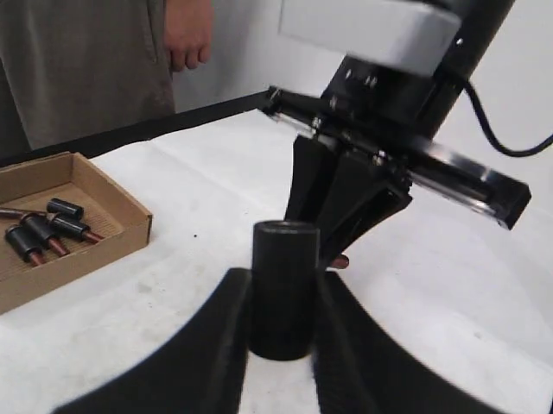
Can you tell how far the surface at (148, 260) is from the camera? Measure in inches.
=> 17.4 inches
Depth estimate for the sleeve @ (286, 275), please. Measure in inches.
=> 4.4 inches
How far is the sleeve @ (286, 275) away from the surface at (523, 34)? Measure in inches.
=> 26.5 inches
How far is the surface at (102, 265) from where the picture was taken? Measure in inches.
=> 16.5 inches
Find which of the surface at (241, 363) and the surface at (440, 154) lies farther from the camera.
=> the surface at (440, 154)
